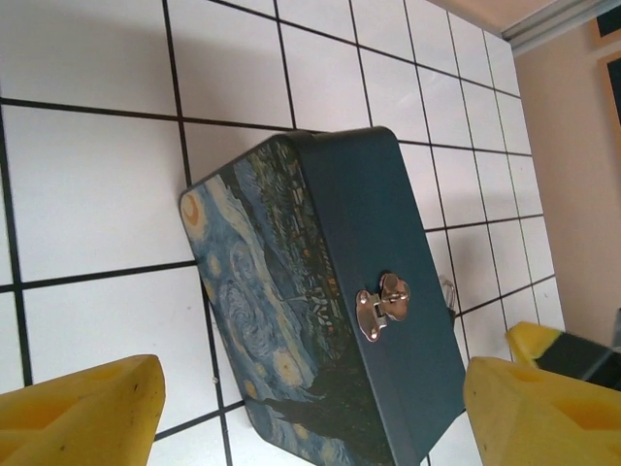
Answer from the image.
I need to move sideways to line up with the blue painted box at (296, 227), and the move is 0.7 cm to the left.
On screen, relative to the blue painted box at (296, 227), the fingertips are lower.
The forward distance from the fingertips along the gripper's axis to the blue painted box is 8.5 cm.
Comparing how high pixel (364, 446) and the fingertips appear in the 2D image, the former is lower.
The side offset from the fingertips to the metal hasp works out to 2.7 cm to the right.
